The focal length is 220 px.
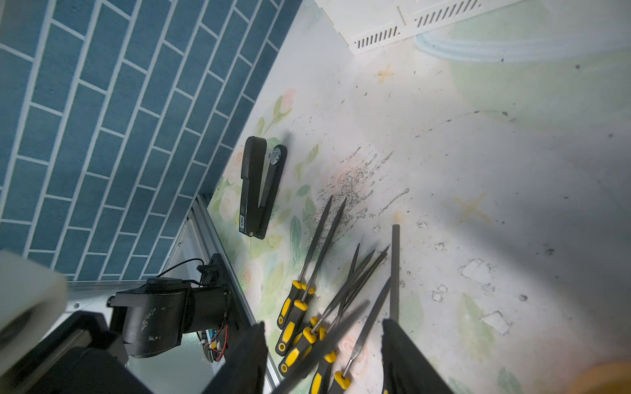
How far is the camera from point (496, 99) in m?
0.196

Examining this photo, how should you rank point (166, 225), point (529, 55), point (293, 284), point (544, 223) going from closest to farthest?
point (544, 223) < point (529, 55) < point (293, 284) < point (166, 225)

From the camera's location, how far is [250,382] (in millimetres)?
74

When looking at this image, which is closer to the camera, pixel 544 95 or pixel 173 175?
pixel 544 95

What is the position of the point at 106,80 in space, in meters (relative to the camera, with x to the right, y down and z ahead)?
(-0.378, -0.206, 0.395)

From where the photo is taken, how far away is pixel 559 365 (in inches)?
5.64

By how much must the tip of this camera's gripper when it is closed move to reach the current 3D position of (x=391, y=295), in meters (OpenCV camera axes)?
(0.071, 0.033, 0.121)

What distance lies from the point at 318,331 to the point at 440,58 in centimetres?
30.9

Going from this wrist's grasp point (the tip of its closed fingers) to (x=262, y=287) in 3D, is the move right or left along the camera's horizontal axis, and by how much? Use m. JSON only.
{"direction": "left", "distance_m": 0.088}

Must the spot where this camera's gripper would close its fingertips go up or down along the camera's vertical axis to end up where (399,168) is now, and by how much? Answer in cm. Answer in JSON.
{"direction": "up", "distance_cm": 8.6}

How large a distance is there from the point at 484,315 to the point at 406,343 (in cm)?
14.0

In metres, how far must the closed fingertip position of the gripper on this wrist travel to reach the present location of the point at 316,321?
0.182

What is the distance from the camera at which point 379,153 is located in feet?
0.854

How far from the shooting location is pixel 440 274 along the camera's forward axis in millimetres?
196

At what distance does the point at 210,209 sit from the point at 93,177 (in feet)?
0.738

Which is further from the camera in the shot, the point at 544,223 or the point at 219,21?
the point at 219,21

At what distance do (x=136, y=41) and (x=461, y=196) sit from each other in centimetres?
55.7

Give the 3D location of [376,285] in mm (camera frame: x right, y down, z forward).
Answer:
(60, 79, 231)

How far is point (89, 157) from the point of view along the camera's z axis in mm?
434

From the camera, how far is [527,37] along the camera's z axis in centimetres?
19.0

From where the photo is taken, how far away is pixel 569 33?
17.3 cm

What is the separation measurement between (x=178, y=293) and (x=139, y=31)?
42.4cm

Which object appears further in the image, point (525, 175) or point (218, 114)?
point (218, 114)

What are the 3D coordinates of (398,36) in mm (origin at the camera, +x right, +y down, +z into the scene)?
(97, -188, 267)

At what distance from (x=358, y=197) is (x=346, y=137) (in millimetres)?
82

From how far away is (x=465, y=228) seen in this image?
19.2 centimetres

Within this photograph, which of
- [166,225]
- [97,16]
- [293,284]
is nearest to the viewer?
[293,284]
